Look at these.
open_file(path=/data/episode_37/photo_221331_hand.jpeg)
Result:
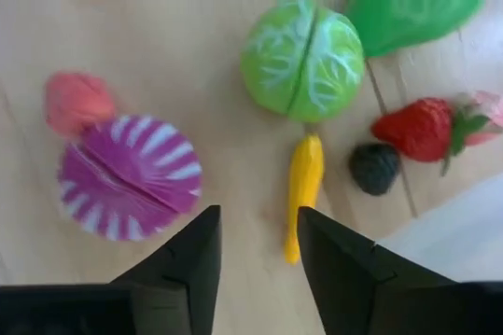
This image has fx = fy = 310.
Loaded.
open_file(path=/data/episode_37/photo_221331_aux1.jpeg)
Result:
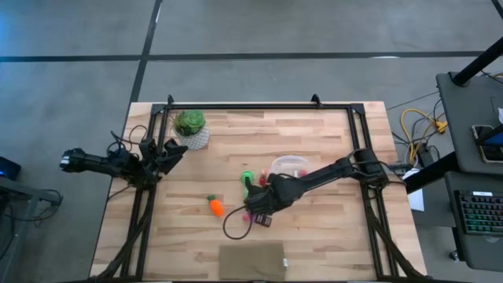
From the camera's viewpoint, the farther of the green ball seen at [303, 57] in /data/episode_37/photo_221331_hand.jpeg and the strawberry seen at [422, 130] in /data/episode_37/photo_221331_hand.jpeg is the strawberry.
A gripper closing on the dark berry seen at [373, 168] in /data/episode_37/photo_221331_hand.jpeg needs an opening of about 24 millimetres.
